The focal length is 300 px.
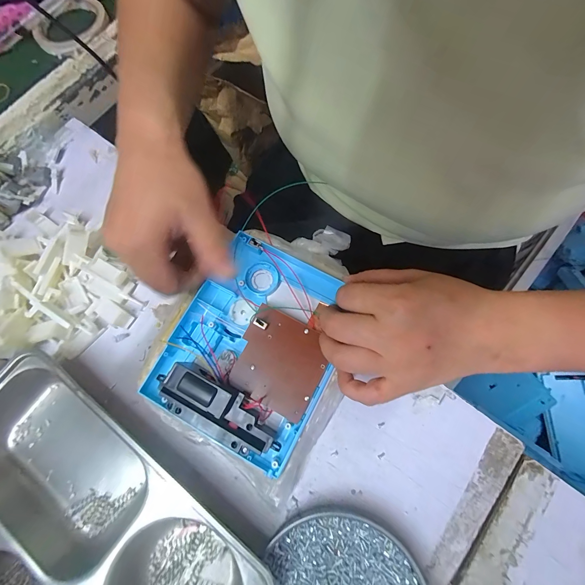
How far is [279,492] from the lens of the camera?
0.227 m

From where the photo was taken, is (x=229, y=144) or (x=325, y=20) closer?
(x=325, y=20)

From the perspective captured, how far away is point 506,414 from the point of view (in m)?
0.502

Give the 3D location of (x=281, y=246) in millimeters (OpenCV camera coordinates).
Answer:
(-10, -44, 284)

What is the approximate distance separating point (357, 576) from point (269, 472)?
0.359 feet

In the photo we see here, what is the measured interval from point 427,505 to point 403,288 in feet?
0.634

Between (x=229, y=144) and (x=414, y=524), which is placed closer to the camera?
(x=414, y=524)

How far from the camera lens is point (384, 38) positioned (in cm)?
16.6

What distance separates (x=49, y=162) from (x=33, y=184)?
0.033 metres

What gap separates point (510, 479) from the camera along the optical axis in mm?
253

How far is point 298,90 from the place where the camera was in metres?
0.208

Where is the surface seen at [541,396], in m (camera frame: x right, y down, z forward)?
(0.399, 0.167, 0.478)

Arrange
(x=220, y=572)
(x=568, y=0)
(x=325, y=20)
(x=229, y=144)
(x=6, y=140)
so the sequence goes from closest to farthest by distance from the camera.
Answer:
(x=568, y=0) < (x=325, y=20) < (x=220, y=572) < (x=6, y=140) < (x=229, y=144)

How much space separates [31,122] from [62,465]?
379 mm

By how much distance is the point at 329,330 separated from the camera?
21.6 cm

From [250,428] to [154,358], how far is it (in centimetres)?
10.3

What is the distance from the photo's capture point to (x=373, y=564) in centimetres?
23.4

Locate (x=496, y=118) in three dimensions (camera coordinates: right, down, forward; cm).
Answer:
(11.3, -9.6, 16.5)

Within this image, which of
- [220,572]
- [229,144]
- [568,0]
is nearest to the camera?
[568,0]

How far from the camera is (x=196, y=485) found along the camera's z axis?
0.261 meters

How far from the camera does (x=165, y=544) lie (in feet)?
0.807

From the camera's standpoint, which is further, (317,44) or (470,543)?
(470,543)

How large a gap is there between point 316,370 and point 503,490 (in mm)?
189
